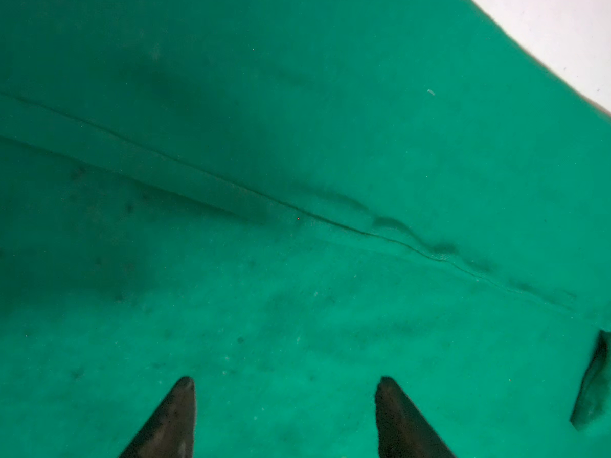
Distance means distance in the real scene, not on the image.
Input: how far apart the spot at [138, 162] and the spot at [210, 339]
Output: Around 6.7cm.
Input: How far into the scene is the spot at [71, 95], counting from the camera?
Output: Around 9.6cm.
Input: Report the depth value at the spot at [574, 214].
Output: Around 21.4cm.
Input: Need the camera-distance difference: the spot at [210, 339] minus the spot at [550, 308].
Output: Around -9.2cm.
